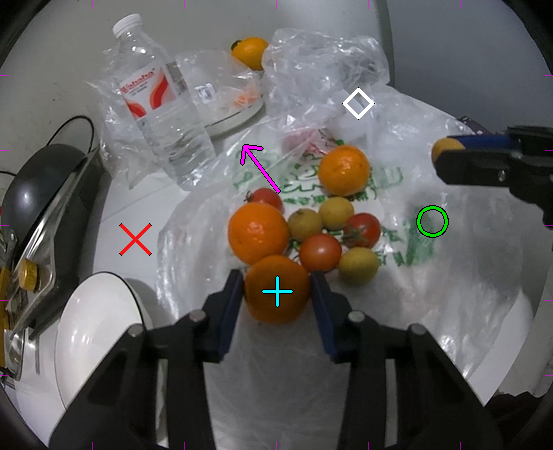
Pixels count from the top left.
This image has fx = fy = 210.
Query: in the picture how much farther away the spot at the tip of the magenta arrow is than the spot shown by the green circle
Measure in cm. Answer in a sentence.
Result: From the viewpoint, the spot at the tip of the magenta arrow is farther than the spot shown by the green circle by approximately 5.4 centimeters.
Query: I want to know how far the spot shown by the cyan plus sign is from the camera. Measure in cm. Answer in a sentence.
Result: In camera coordinates, the spot shown by the cyan plus sign has a depth of 10.6 centimeters.
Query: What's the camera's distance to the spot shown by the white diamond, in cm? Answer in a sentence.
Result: The estimated depth of the spot shown by the white diamond from the camera is 18.6 centimeters.
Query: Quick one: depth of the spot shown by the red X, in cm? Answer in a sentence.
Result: The range from the camera to the spot shown by the red X is 21.8 centimeters.
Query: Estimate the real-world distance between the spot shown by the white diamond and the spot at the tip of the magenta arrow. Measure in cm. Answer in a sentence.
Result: Measured point to point, the spot shown by the white diamond and the spot at the tip of the magenta arrow are 13.0 centimeters apart.
